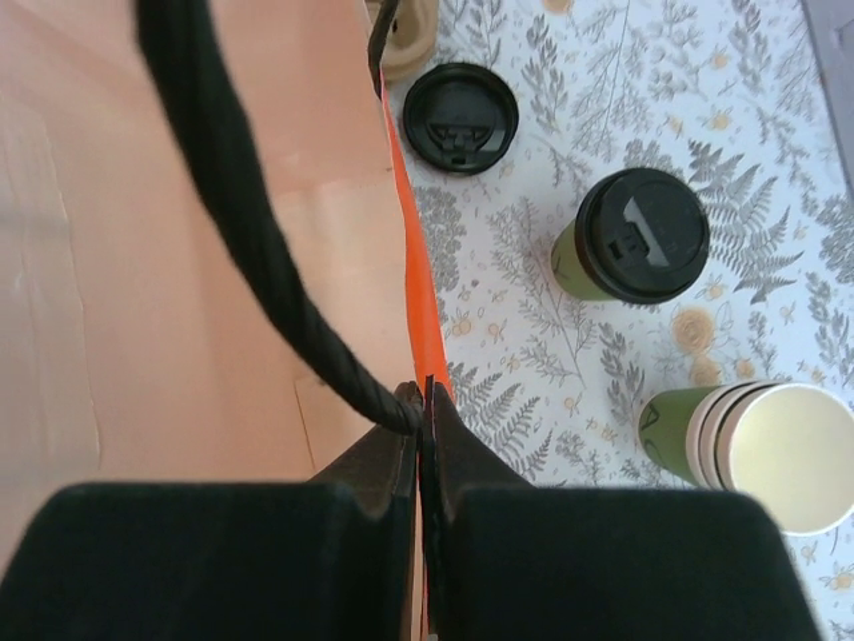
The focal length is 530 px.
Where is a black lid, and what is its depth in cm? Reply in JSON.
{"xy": [461, 110], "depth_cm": 43.1}
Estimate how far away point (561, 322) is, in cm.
44.3
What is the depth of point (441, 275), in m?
0.43
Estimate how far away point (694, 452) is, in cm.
33.4
